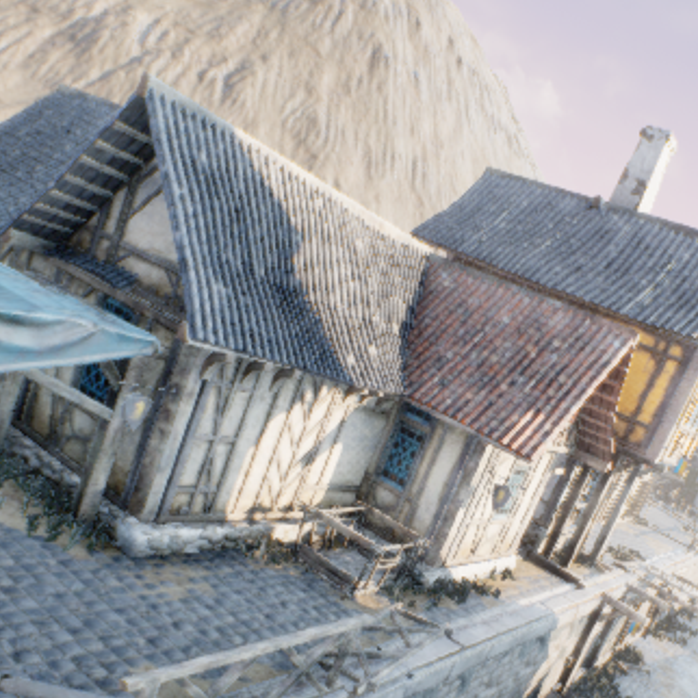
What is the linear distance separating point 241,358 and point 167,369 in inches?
42.2

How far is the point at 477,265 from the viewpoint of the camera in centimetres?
2024

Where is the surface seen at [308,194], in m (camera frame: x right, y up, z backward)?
(-0.60, 2.71, -13.86)

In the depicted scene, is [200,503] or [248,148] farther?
[248,148]

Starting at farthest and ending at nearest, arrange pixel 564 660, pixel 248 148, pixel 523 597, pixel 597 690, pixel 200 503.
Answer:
pixel 597 690 → pixel 564 660 → pixel 523 597 → pixel 248 148 → pixel 200 503

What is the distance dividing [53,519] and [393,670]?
5.32 metres

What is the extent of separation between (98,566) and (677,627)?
26.9 m

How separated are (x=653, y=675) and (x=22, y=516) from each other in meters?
20.7

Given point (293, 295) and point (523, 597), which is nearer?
point (293, 295)

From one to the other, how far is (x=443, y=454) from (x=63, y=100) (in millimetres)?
11696

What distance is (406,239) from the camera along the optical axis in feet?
54.1

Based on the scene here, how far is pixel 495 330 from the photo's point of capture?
14847 mm

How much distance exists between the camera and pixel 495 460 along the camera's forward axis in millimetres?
13706

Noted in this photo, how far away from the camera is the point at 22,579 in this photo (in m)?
9.06

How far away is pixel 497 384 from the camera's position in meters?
13.8

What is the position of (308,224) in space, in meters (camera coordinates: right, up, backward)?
(-0.60, 2.12, -13.53)

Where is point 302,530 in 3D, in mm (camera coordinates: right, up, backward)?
(-801, -3269, -12349)

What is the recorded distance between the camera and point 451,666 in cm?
1050

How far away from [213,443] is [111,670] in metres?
4.26

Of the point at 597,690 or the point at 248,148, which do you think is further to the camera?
the point at 597,690

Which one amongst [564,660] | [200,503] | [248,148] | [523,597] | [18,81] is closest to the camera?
[200,503]

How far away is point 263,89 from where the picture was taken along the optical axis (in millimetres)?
80675

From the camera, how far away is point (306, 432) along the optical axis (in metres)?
13.0
